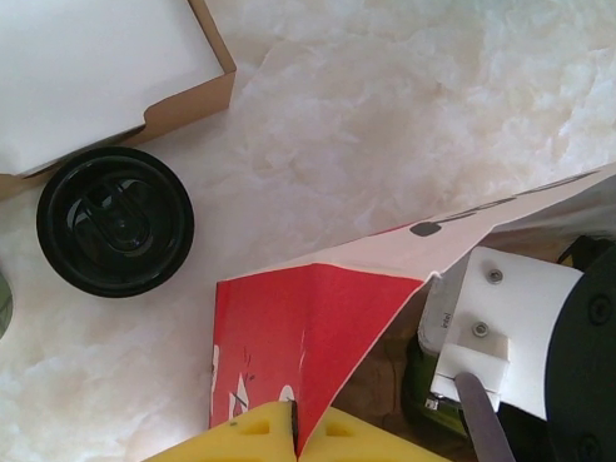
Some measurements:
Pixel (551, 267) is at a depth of 0.172m.
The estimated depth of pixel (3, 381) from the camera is 0.293m.
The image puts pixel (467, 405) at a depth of 0.147m.
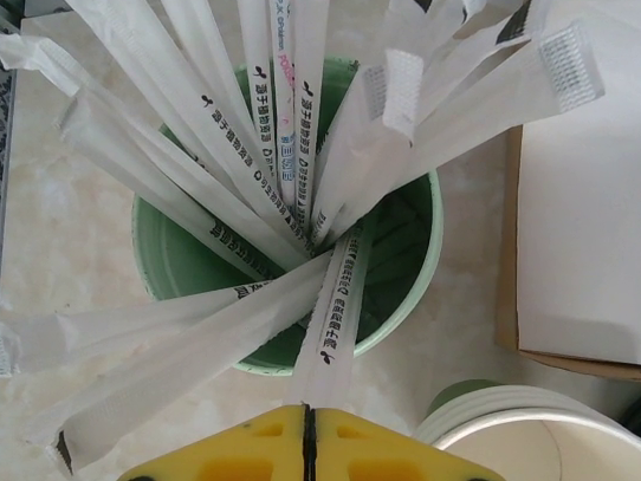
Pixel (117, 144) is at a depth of 0.143m.
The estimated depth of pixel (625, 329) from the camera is 0.235m.
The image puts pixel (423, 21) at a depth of 0.110m.
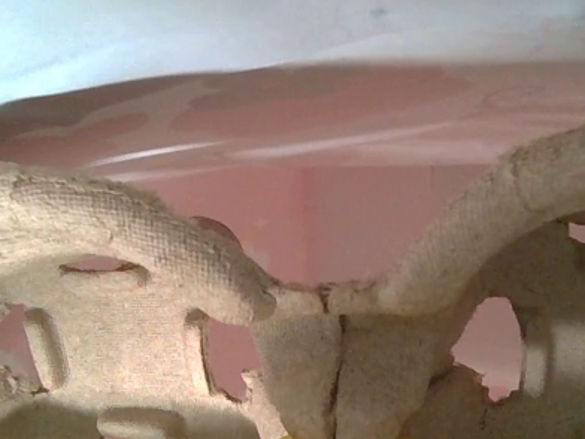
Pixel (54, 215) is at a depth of 0.074m.
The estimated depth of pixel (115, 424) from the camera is 0.130m.
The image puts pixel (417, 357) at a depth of 0.079m.
